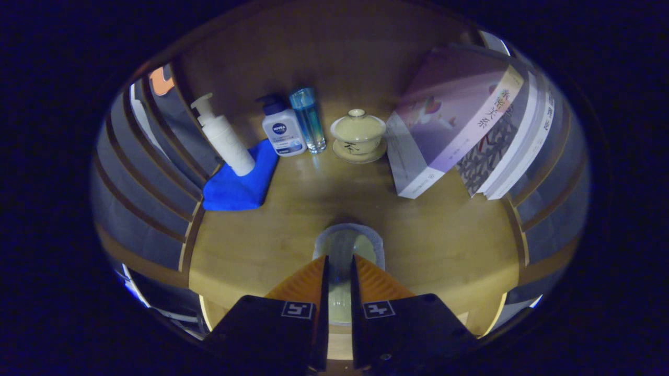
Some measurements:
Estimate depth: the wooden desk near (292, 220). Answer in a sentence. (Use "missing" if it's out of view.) The distance from the camera to the wooden desk near (292, 220) is 21.1 cm.
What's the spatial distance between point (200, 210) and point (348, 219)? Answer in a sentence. distance from point (200, 210) to point (348, 219) is roughly 26.4 cm
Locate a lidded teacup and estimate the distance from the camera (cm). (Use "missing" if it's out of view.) (359, 137), 20.8 cm
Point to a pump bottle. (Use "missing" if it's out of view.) (223, 137)
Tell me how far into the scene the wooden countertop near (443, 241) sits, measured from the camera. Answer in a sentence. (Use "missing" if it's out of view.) The estimated depth of the wooden countertop near (443, 241) from the camera is 16.5 cm.
